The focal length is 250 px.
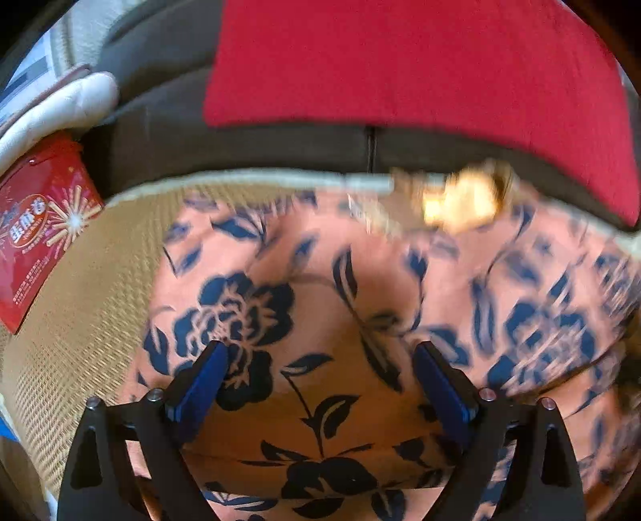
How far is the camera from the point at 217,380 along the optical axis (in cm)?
9.8

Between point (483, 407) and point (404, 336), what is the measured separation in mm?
64

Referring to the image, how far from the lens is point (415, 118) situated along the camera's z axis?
239 millimetres

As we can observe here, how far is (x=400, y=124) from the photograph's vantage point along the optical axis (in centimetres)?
24.6

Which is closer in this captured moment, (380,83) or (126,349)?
(126,349)

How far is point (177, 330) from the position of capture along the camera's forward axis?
12.8 cm

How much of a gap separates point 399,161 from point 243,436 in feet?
1.03

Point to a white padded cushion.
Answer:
(60,108)

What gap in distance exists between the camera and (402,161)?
0.900 ft

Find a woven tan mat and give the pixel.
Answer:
(92,305)

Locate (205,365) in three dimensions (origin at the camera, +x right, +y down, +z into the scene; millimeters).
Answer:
(-47, 38, 90)

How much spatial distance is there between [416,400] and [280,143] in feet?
1.00

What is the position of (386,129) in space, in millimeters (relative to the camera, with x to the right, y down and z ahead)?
(83, -177, 255)

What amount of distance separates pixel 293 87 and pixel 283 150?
0.288 ft

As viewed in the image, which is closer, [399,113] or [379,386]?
[379,386]

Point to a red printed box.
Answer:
[36, 233]

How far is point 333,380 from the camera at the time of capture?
0.11 m

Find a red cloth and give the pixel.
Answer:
(401, 60)

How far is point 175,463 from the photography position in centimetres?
4.1

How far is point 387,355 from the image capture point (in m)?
0.12

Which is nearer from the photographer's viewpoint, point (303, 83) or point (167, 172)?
point (303, 83)
